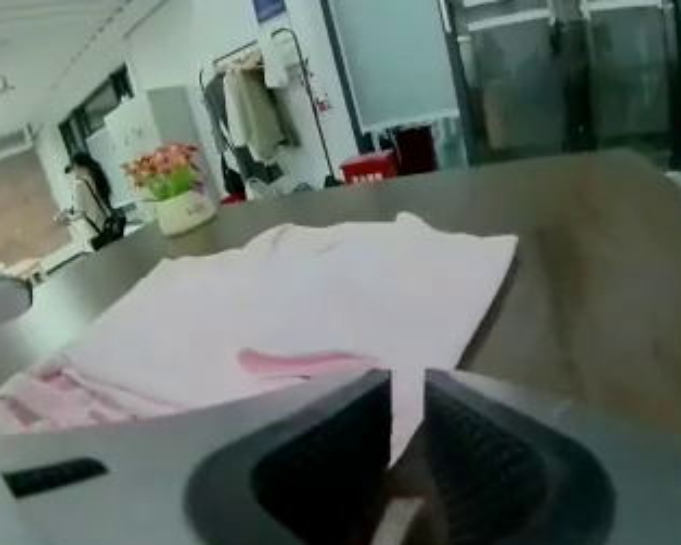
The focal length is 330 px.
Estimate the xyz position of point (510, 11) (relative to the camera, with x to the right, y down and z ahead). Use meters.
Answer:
(1.096, -1.733, 1.559)

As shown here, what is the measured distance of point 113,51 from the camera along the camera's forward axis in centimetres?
310.2

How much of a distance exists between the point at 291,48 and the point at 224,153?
1074 mm

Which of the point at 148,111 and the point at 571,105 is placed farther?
the point at 148,111

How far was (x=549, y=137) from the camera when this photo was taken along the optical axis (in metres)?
1.91

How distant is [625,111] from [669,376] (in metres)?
2.55

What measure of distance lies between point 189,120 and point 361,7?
195.2 centimetres

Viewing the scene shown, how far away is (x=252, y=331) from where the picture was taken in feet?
0.90

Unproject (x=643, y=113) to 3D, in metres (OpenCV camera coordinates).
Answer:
(2.075, -1.037, 1.488)

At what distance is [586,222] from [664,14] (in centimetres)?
253.8

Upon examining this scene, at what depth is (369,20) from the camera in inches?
81.18

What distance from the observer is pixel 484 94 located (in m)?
1.97

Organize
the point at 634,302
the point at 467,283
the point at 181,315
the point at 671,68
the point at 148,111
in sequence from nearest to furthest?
1. the point at 634,302
2. the point at 467,283
3. the point at 181,315
4. the point at 671,68
5. the point at 148,111

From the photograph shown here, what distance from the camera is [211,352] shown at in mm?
256

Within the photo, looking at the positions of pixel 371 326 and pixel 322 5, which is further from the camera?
pixel 322 5

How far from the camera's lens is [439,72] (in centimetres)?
206.2

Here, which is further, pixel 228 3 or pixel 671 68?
pixel 228 3

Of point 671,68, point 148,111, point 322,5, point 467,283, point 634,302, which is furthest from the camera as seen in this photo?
point 148,111

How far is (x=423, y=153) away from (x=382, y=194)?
7.407 feet

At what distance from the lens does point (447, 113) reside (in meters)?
2.21

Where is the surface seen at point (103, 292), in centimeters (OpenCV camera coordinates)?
(-39.9, 4.4, 51.3)

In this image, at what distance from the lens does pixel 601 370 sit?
14.2 centimetres

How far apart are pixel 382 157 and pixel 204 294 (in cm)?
188.6
